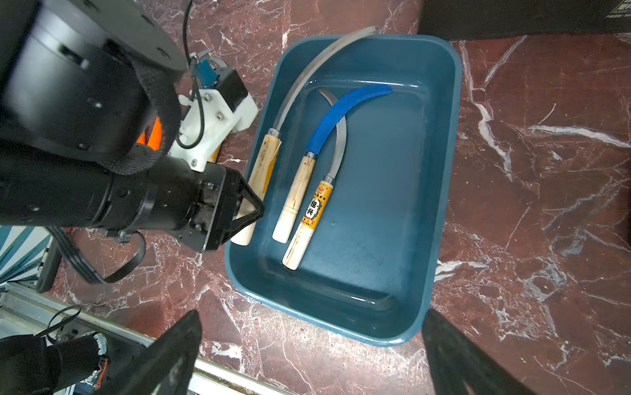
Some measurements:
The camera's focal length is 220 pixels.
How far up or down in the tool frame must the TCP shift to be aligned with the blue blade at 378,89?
For the arm to point straight at the blue blade at 378,89, its up/down shift in the gripper's frame is 6.9 centimeters up.
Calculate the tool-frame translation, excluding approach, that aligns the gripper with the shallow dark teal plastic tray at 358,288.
Move 6.6 centimeters to the right and 15.8 centimeters down.
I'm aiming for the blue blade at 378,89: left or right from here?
I'm going with right.
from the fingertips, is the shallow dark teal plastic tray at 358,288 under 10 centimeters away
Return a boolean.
false
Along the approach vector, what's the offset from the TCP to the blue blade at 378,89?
32.6 centimeters along the approach axis.
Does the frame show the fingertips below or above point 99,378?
The fingertips appear above point 99,378 in the frame.
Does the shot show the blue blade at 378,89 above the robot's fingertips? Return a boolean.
True.
